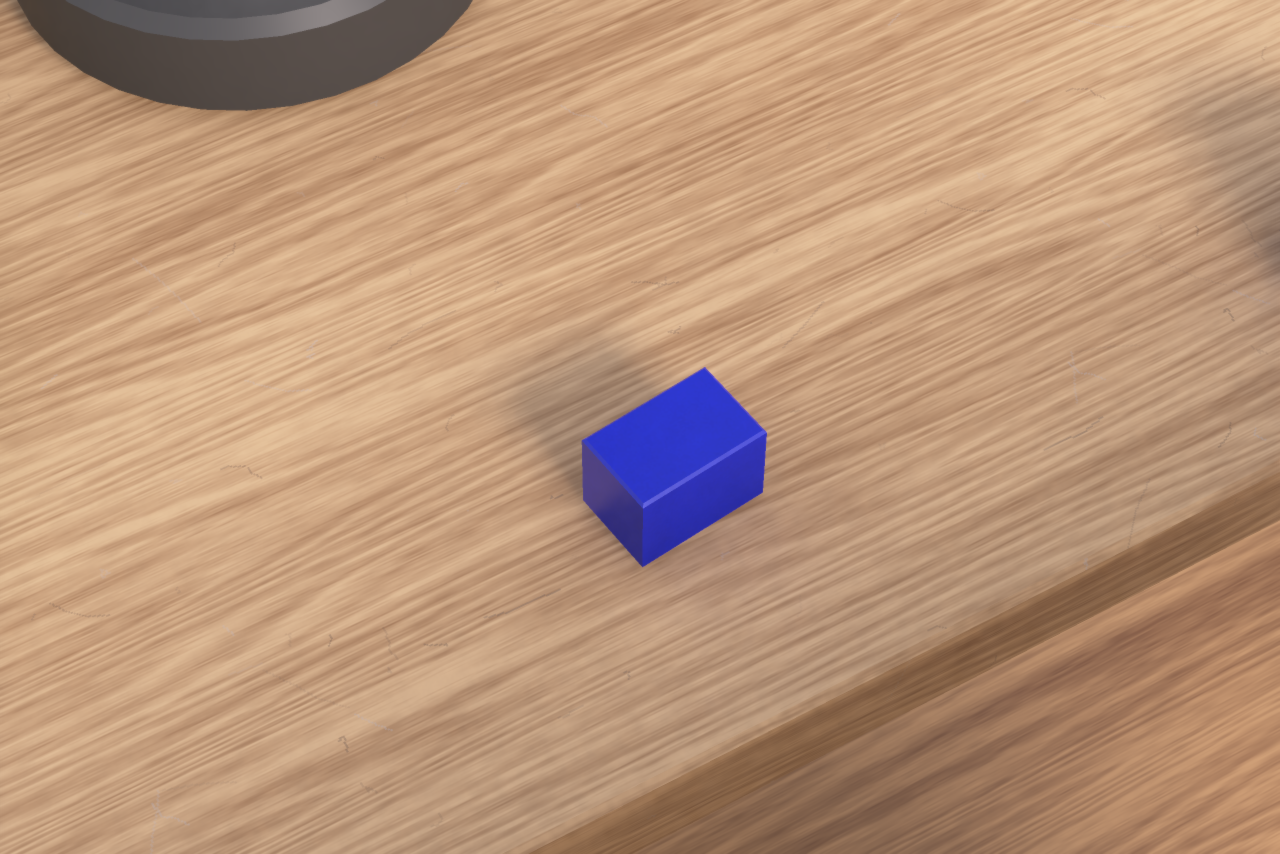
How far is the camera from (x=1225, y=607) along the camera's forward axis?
147.7cm

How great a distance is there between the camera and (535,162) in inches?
29.72

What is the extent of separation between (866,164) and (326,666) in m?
0.205

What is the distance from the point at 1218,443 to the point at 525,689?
184 millimetres

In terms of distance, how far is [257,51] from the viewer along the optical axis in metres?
0.743

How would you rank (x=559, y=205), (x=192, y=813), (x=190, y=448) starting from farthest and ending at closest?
(x=559, y=205)
(x=190, y=448)
(x=192, y=813)

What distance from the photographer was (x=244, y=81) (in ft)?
2.464

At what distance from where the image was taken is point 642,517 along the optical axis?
662 millimetres

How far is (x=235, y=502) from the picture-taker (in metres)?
0.691

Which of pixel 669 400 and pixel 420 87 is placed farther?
pixel 420 87

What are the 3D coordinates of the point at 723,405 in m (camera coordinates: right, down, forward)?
(0.020, -0.005, 0.675)

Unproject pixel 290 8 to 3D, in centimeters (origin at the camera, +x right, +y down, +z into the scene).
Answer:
(-9.1, -10.9, 73.9)

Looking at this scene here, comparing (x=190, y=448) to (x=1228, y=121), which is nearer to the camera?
(x=190, y=448)

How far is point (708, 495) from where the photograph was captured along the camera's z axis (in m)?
0.675

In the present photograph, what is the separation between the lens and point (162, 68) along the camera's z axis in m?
0.750

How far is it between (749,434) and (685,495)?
0.021 metres

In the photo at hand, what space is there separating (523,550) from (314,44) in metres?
0.155
